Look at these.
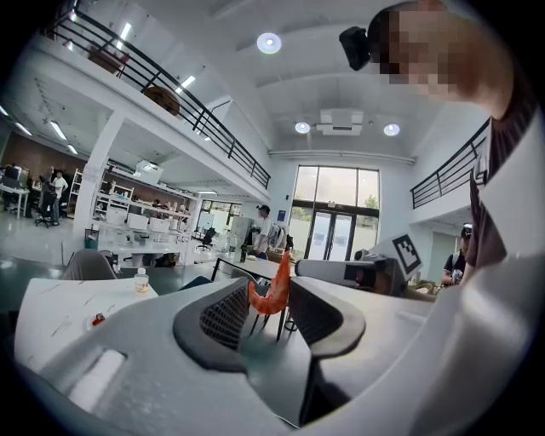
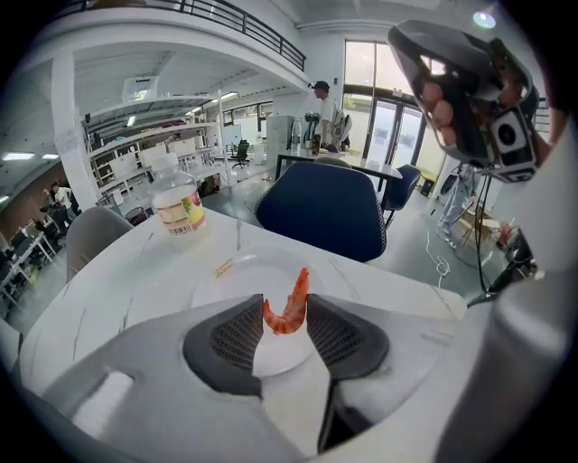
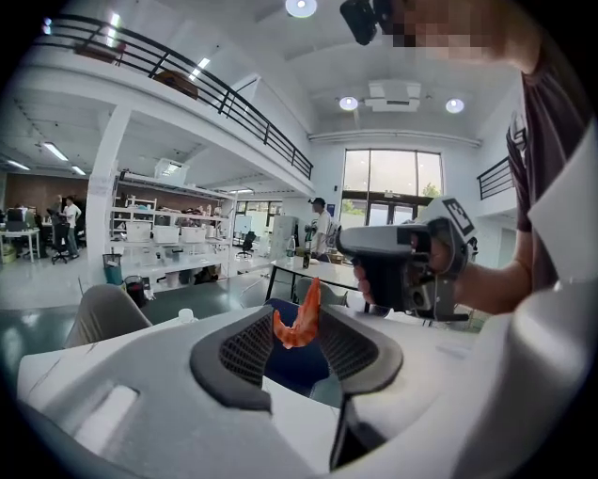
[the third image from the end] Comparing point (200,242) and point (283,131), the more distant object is point (200,242).
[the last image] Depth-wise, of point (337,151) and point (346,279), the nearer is point (346,279).
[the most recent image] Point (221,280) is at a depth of 2.44 m.
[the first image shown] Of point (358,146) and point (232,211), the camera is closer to point (358,146).
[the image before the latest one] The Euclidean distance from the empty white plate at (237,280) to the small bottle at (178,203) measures 0.14 m.
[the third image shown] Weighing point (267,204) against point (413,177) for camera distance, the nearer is point (413,177).
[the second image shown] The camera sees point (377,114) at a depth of 2.83 m.
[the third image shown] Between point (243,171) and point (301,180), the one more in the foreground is point (243,171).
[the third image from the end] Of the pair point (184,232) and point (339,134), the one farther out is point (339,134).
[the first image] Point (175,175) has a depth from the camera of 4.02 m.
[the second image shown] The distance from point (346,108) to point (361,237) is 4.88 m.
